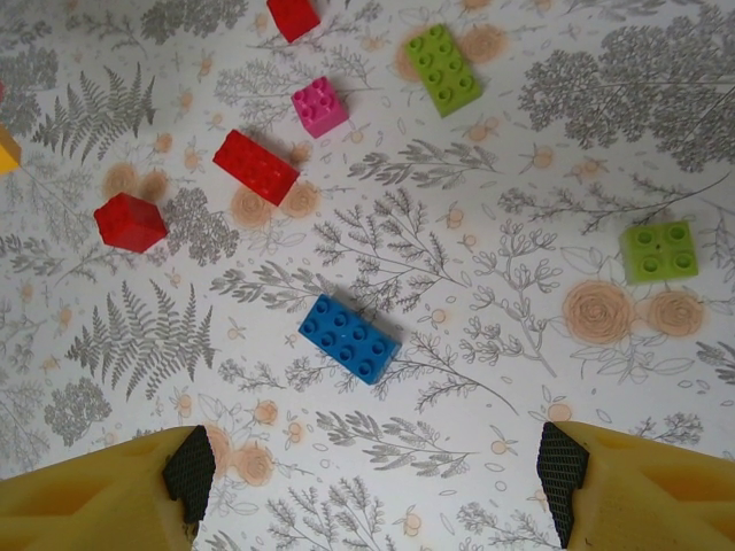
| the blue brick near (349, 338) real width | 32 mm |
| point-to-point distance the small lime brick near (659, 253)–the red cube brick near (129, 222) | 364 mm |
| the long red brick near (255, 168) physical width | 31 mm |
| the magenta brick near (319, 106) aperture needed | 32 mm |
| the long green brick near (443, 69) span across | 34 mm |
